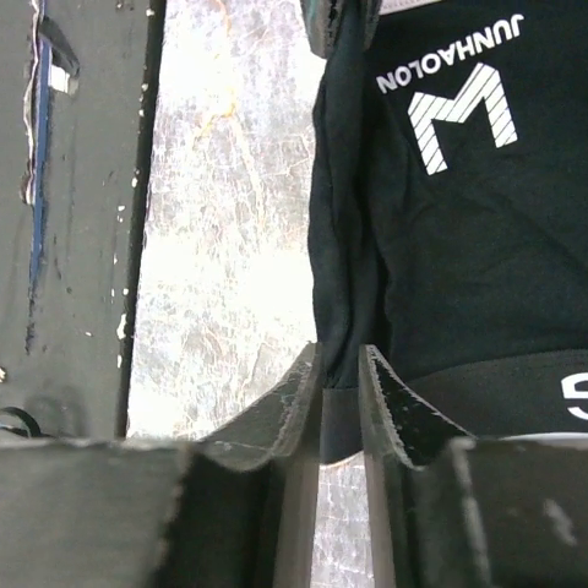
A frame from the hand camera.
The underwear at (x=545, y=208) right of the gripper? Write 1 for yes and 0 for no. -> 1
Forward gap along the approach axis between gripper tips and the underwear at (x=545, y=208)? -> ~48 mm.
